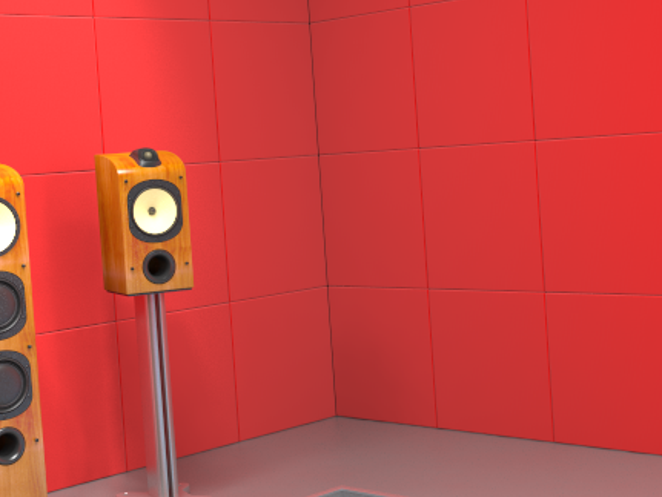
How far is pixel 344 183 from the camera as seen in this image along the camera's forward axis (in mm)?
5076

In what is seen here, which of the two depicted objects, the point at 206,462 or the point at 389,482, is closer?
the point at 389,482

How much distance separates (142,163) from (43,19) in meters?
0.71

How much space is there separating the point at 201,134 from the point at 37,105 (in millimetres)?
676

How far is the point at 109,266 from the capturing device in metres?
4.00

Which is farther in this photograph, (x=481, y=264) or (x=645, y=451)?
(x=481, y=264)

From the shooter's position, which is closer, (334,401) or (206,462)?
(206,462)

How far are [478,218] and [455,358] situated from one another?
509 millimetres

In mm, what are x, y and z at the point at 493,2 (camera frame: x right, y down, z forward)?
(542, -822, 4519)

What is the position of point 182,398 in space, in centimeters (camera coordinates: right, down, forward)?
(-51, 51, 468)

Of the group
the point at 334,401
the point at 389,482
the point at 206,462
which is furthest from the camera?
the point at 334,401

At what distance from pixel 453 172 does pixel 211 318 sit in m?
0.99

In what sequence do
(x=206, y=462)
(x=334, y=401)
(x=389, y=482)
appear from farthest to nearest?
(x=334, y=401), (x=206, y=462), (x=389, y=482)

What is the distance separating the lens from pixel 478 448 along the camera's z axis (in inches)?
178

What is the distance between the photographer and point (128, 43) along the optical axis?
14.8 ft

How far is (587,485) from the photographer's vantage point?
3956 mm

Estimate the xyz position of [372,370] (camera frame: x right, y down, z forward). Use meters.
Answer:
(0.15, 0.45, 5.07)

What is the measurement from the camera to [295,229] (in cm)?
507

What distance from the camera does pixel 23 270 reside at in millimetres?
3595

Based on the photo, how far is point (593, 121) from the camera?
4297 millimetres

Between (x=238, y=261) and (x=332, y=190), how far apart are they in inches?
19.6

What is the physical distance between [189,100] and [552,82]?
1.24 m

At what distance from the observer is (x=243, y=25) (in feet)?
16.0
